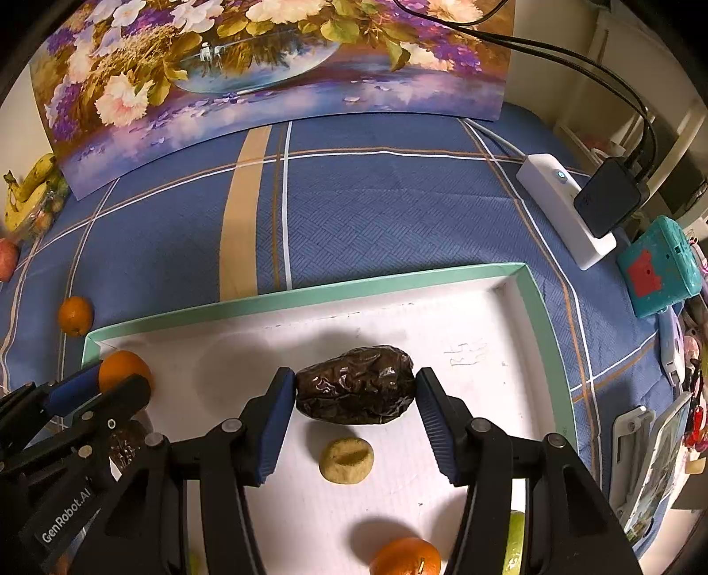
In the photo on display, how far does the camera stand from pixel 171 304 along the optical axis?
0.152 meters

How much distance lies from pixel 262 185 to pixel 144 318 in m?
0.129

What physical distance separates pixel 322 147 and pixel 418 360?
192mm

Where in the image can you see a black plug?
[610,197]

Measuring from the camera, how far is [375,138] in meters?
0.218

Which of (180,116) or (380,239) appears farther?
(180,116)

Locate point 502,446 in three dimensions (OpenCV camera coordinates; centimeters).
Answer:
(4.3, 4.1, 6.2)

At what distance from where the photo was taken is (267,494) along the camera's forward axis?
0.114 meters

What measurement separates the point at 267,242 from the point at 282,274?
0.026m

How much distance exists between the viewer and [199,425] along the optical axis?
0.127 metres

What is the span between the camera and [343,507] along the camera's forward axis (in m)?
0.113

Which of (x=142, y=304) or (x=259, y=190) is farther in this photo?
(x=259, y=190)

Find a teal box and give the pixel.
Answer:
(658,264)

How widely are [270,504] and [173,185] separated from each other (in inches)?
10.49

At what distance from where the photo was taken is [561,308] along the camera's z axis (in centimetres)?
15.3

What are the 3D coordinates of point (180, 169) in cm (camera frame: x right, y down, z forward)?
(-17.2, -13.4, 20.8)

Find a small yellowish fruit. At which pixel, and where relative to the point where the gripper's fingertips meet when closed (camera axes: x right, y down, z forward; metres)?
[345, 459], offset (-0.004, 0.032, -0.023)

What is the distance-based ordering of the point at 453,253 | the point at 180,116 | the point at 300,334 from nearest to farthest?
the point at 300,334, the point at 453,253, the point at 180,116

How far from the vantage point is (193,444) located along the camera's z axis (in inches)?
2.58

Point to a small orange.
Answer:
(406, 557)

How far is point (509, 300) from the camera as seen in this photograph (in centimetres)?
15.2
